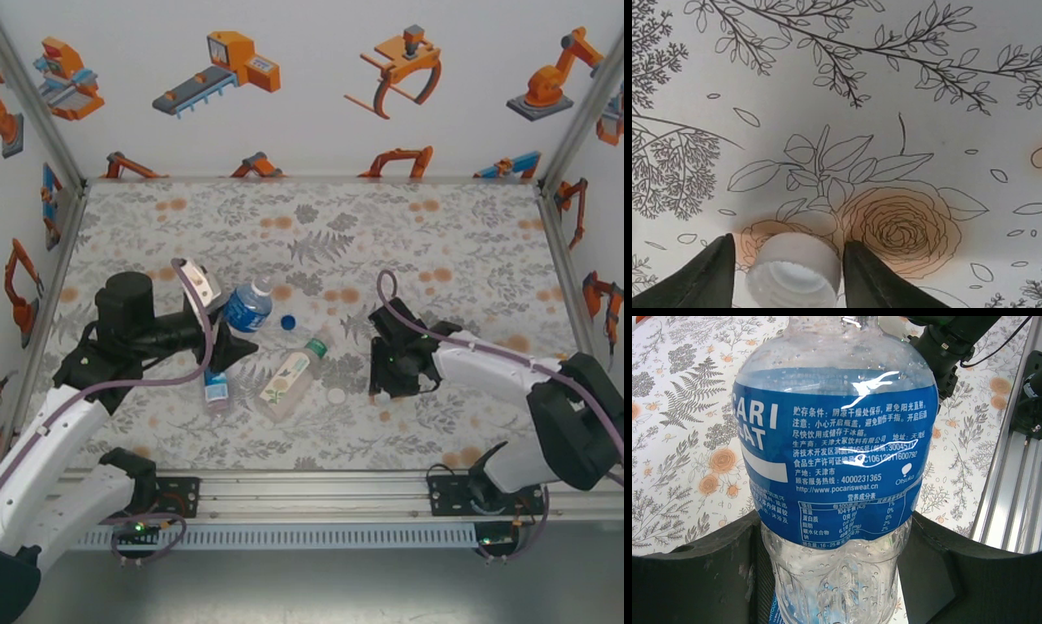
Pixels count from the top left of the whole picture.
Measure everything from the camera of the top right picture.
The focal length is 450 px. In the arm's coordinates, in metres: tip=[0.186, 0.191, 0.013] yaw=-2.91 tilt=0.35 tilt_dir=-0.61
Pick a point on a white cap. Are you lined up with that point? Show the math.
White cap: pixel (793, 275)
Where the gripper would land: (787, 247)
Error right in the picture ≈ 0.004 m
Error up in the picture ≈ -0.006 m
Picture right, in the arm's axes = (cos(yaw), sin(yaw)) = (cos(-2.91), sin(-2.91)) = (-0.973, -0.230)
Picture up, in the arm's axes = (-sin(yaw), cos(yaw)) = (0.230, -0.973)
Move = error right × picture right + error up × picture up = 0.004 × (-0.973, -0.230) + (-0.006) × (0.230, -0.973) = (-0.005, 0.005) m
New position = tip + move = (0.186, 0.191) + (-0.005, 0.005) = (0.181, 0.196) m
Distance to move = √((-0.005)² + 0.005²) = 0.007 m
Lined up (within 0.02 m)? 0.007 < 0.02, so yes
